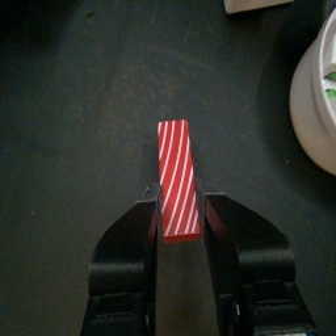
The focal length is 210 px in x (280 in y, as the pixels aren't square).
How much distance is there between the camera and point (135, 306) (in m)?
0.068

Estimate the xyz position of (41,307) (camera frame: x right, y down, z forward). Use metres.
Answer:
(-0.118, 0.098, 0.188)

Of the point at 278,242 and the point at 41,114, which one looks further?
the point at 41,114

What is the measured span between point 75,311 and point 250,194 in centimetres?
18.7

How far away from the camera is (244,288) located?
0.071 m

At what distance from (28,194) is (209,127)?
7.55 inches

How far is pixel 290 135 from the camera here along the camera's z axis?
0.716ft

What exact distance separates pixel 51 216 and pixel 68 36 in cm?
15.1

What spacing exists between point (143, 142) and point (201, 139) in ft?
0.198

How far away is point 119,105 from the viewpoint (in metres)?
0.221

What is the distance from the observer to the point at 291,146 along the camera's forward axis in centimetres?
21.6

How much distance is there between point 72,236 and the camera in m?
0.199

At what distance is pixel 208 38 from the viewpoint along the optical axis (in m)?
0.235

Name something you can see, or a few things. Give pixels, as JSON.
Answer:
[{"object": "salmon", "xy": [177, 180]}]

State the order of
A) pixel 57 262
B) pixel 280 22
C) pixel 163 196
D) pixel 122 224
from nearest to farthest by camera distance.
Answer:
1. pixel 122 224
2. pixel 163 196
3. pixel 57 262
4. pixel 280 22

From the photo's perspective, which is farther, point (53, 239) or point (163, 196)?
point (53, 239)

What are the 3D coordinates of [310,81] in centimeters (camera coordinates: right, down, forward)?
(13.5, -6.1, 19.4)

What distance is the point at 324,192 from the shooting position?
0.684ft
